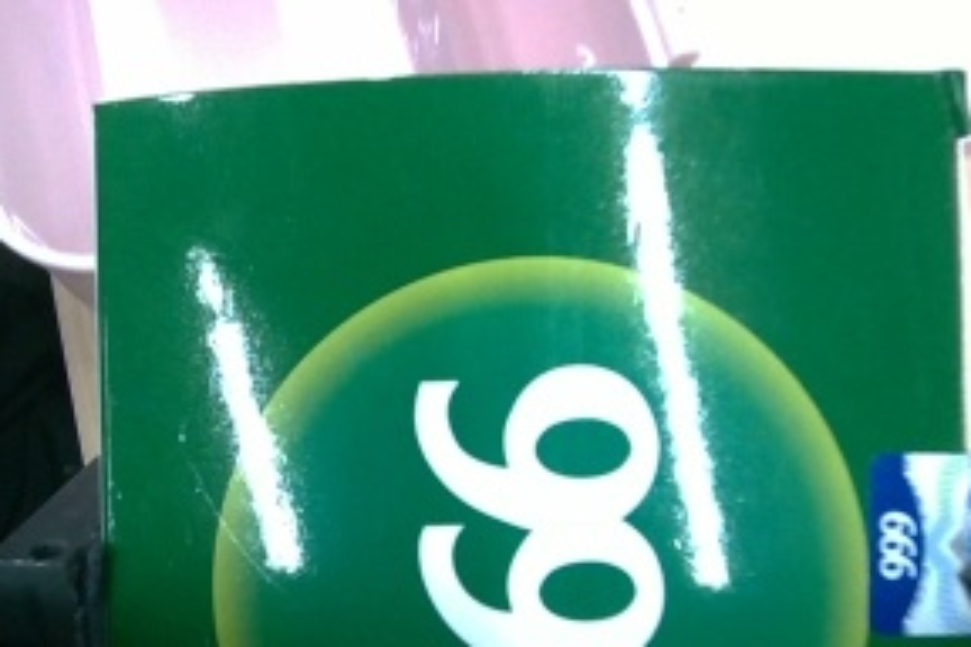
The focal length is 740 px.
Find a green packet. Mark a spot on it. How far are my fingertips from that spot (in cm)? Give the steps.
Where the fingertips would meet: pixel (491, 446), depth ≈ 11.2 cm
Green packet: pixel (531, 315), depth ≈ 6.4 cm
Ahead = object depth - fingertip depth = 6.4 - 11.2 = -4.8 cm
Right of the fingertips ≈ 0.0 cm
Down from the fingertips ≈ -1.4 cm
Total distance = √(ahead² + right² + down²) = √((-4.8)² + 0.0² + (-1.4)²) = 5.0 cm
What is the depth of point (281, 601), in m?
0.066
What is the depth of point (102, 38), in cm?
30.5
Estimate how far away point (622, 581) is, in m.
0.064
